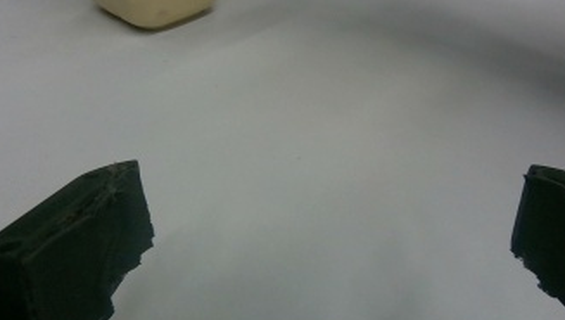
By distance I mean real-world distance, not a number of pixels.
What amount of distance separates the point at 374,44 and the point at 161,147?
19.4cm

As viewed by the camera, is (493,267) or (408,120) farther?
(408,120)

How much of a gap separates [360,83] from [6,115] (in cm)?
21.8

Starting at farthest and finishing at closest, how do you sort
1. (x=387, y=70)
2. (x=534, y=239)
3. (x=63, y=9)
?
(x=63, y=9)
(x=387, y=70)
(x=534, y=239)

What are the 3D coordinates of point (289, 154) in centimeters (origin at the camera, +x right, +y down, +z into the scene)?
(0.4, -0.3, 20.9)

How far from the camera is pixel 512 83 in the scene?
281 mm

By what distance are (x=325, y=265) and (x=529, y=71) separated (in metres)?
0.253

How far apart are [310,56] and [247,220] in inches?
6.17

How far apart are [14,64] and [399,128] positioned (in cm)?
25.1

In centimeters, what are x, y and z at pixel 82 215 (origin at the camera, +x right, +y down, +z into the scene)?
(-3.5, 1.0, 6.7)

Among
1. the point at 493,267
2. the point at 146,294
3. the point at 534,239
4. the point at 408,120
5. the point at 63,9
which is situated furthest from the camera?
the point at 63,9

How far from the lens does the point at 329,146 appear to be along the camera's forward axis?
0.216m

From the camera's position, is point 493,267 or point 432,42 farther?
point 432,42

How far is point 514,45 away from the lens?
32.5 centimetres

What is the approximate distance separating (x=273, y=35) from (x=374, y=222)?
7.29 inches

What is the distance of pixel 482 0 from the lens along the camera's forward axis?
392 millimetres

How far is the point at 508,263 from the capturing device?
17.1 cm

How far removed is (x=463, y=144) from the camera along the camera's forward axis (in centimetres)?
22.8

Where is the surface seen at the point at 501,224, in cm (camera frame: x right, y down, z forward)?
(11.2, 3.3, 18.7)

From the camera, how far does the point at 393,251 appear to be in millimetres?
171

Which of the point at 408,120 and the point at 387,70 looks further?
the point at 387,70

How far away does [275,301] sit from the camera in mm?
150

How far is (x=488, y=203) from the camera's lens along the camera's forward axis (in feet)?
0.643
